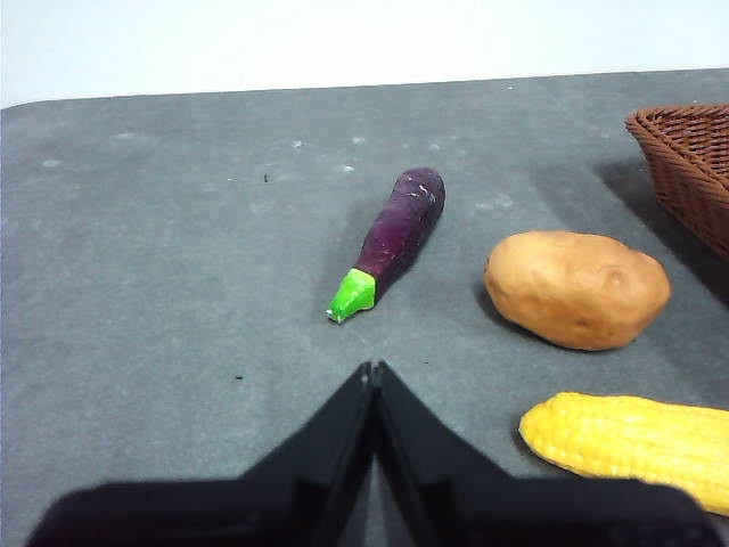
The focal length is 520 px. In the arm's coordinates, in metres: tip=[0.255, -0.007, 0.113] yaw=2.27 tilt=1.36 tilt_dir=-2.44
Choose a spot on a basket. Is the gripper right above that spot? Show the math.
Basket: pixel (666, 143)
Spot straight below the gripper: below the image
Error right in the image ~ 0.207 m
Error up in the image ~ 0.263 m
Image right, in the arm's axes = (cos(yaw), sin(yaw)) = (cos(2.27), sin(2.27)) = (-0.644, 0.765)
Image up, in the arm's axes = (-sin(yaw), cos(yaw)) = (-0.765, -0.644)
Move = error right * image right + error up * image up = 0.207 * (-0.644, 0.765) + 0.263 * (-0.765, -0.644) = (-0.335, -0.011) m
New position = tip + move = (0.255, -0.007) + (-0.335, -0.011) = (-0.080, -0.018) m
Distance to move = sqrt((-0.335)**2 + (-0.011)**2) = 0.335 m
Lined up (within 0.02 m)? 0.335 >= 0.02, so no
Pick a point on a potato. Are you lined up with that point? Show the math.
Potato: pixel (583, 291)
Spot straight below the gripper: below the image
Error right in the image ~ 0.104 m
Error up in the image ~ 0.116 m
Image right, in the arm's axes = (cos(yaw), sin(yaw)) = (cos(2.27), sin(2.27)) = (-0.644, 0.765)
Image up, in the arm's axes = (-sin(yaw), cos(yaw)) = (-0.765, -0.644)
Move = error right * image right + error up * image up = 0.104 * (-0.644, 0.765) + 0.116 * (-0.765, -0.644) = (-0.156, 0.005) m
New position = tip + move = (0.255, -0.007) + (-0.156, 0.005) = (0.099, -0.002) m
Distance to move = sqrt((-0.156)**2 + 0.005**2) = 0.156 m
Lined up (within 0.02 m)? 0.156 >= 0.02, so no
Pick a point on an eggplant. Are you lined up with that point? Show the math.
Eggplant: pixel (403, 225)
Spot straight below the gripper: below the image
Error right in the image ~ 0.019 m
Error up in the image ~ 0.207 m
Image right, in the arm's axes = (cos(yaw), sin(yaw)) = (cos(2.27), sin(2.27)) = (-0.644, 0.765)
Image up, in the arm's axes = (-sin(yaw), cos(yaw)) = (-0.765, -0.644)
Move = error right * image right + error up * image up = 0.019 * (-0.644, 0.765) + 0.207 * (-0.765, -0.644) = (-0.171, -0.119) m
New position = tip + move = (0.255, -0.007) + (-0.171, -0.119) = (0.084, -0.126) m
Distance to move = sqrt((-0.171)**2 + (-0.119)**2) = 0.208 m
Lined up (within 0.02 m)? 0.208 >= 0.02, so no
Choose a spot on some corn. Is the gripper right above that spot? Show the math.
Corn: pixel (594, 435)
Spot straight below the gripper: below the image
Error right in the image ~ 0.087 m
Error up in the image ~ 0.041 m
Image right, in the arm's axes = (cos(yaw), sin(yaw)) = (cos(2.27), sin(2.27)) = (-0.644, 0.765)
Image up, in the arm's axes = (-sin(yaw), cos(yaw)) = (-0.765, -0.644)
Move = error right * image right + error up * image up = 0.087 * (-0.644, 0.765) + 0.041 * (-0.765, -0.644) = (-0.087, 0.040) m
New position = tip + move = (0.255, -0.007) + (-0.087, 0.040) = (0.168, 0.033) m
Distance to move = sqrt((-0.087)**2 + 0.040**2) = 0.096 m
Lined up (within 0.02 m)? 0.096 >= 0.02, so no
